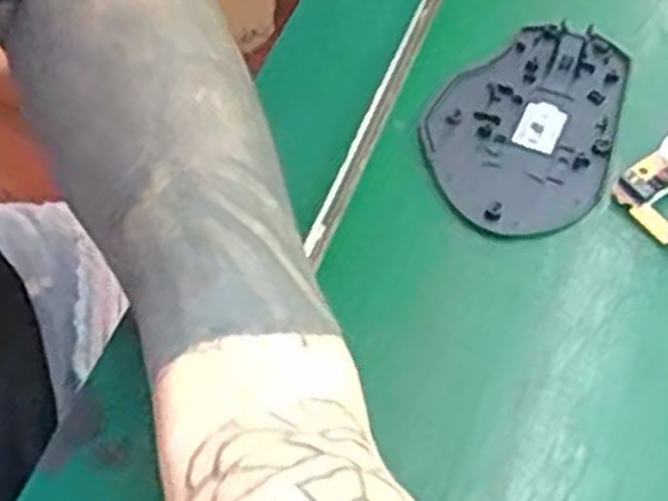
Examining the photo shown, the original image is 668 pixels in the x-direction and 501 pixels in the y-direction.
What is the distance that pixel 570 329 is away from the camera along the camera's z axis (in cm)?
34.1

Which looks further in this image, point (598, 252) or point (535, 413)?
point (598, 252)

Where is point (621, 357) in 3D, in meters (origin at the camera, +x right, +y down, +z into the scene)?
(0.099, 0.037, 0.337)

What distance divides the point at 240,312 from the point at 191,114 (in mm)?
76

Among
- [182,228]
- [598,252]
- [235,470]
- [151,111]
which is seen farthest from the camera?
[598,252]

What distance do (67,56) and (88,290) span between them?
0.240m

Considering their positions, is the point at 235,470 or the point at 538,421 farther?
the point at 538,421

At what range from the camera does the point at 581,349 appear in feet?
1.107

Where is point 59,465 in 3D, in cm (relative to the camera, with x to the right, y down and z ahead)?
(-8.6, 6.8, 30.9)

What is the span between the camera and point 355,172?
38.7cm

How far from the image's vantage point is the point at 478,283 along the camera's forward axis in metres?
0.348

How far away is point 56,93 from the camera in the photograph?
0.314 meters

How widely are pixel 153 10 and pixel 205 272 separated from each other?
10.4cm

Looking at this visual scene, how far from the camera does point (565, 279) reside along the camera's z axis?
35.3 centimetres

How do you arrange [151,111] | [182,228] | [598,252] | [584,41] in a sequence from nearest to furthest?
[182,228] → [151,111] → [598,252] → [584,41]

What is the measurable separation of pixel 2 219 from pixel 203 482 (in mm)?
362

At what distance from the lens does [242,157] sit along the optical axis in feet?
0.970

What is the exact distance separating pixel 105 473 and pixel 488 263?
151 millimetres

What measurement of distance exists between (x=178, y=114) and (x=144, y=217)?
0.132ft

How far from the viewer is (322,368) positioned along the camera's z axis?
25.3cm

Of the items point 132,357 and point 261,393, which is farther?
point 132,357

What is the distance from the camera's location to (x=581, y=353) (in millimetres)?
336

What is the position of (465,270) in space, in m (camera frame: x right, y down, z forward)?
(0.047, 0.007, 0.352)
